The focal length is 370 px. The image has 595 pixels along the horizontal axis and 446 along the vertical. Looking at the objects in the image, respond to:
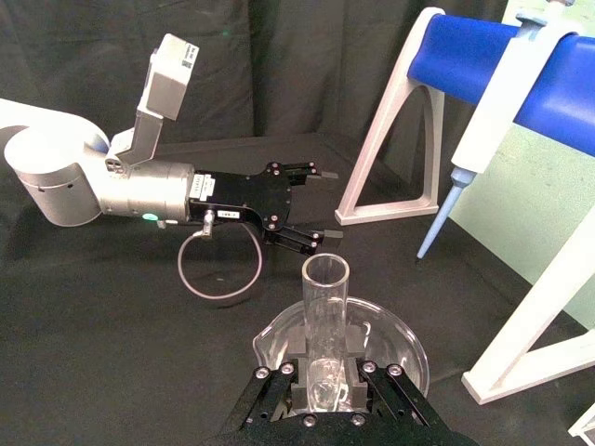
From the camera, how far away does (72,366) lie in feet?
1.04

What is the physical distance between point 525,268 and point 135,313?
76.5 centimetres

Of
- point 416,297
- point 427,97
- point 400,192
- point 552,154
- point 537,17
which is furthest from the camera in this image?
point 552,154

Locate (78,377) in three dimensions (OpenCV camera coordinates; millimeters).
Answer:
(-187, 132, 310)

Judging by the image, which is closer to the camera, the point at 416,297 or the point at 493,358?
the point at 493,358

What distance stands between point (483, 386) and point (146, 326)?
312 mm

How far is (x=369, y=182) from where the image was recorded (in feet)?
2.08

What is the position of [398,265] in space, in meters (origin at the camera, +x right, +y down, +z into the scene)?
(0.129, 0.053, 0.464)

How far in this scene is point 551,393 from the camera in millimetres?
323

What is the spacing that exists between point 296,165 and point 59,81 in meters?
0.50

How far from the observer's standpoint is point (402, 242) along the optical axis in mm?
503

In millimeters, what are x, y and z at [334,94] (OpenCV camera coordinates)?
(78, -273, 771)

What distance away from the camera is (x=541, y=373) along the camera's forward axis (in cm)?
32.9

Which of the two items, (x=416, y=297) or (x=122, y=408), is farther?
(x=416, y=297)

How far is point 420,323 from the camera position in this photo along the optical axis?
0.39 metres

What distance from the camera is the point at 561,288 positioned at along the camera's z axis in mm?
252

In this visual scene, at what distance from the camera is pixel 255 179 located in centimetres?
36.8

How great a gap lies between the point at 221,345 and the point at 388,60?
0.65 meters

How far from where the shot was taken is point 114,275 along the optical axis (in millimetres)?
411

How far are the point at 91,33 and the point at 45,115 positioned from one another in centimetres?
34.7

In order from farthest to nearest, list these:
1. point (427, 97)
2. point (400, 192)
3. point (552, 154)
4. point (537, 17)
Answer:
point (552, 154) > point (400, 192) > point (427, 97) > point (537, 17)

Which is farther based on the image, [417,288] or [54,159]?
[417,288]

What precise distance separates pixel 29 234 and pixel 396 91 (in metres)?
0.49
